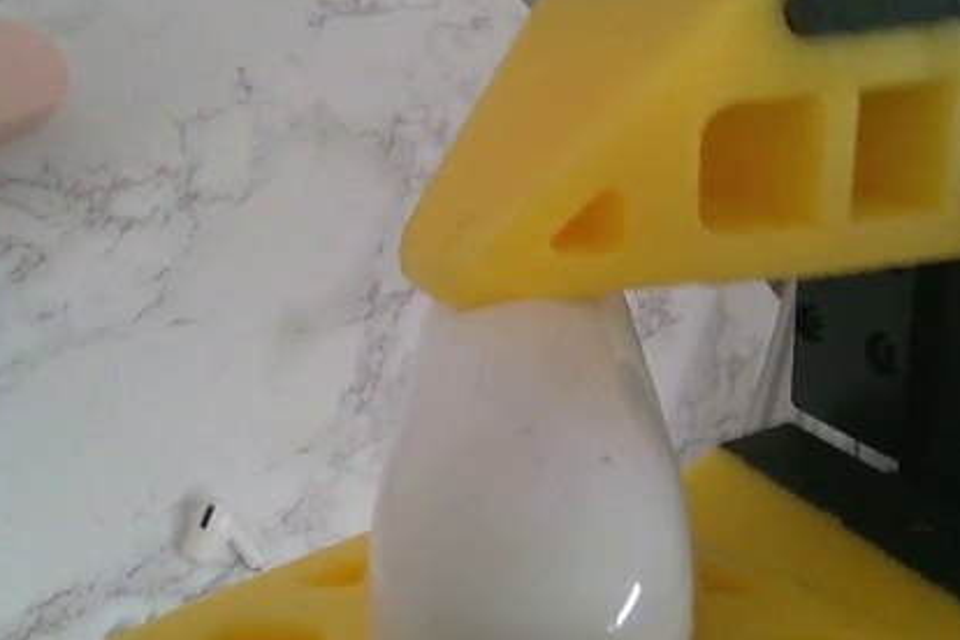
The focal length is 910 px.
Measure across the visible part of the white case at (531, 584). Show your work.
True size ≈ 2.3 cm
Edges: (372, 592), (694, 576)
Size in pixels = √((694 − 372)² + (592 − 576)²) = 322 px
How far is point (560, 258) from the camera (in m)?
0.071
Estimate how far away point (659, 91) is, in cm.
6.7
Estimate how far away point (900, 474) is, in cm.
13.4
